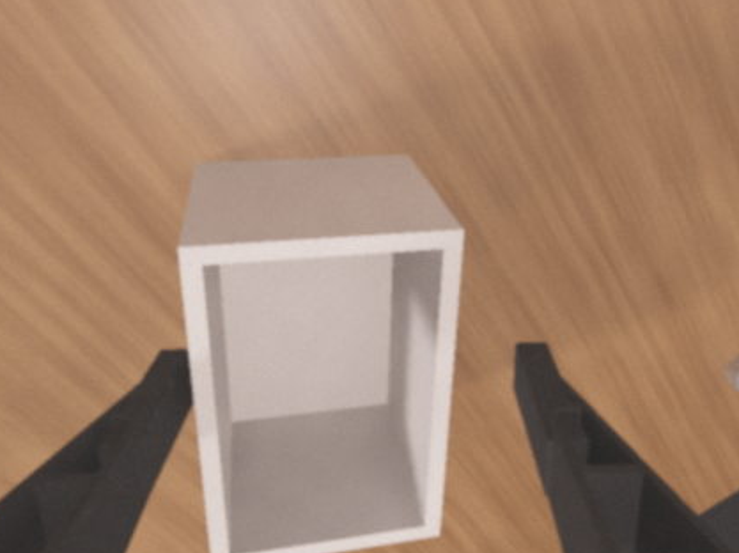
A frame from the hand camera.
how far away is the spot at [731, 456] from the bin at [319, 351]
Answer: 20 cm
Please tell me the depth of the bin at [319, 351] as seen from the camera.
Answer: 22 cm
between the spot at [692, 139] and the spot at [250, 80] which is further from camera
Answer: the spot at [692, 139]
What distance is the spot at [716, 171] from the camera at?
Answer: 22 cm
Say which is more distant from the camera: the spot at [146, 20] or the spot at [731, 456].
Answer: the spot at [731, 456]
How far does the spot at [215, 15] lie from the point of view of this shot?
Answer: 17 cm
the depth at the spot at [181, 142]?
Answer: 18 cm
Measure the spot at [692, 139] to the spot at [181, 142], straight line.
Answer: 17 cm
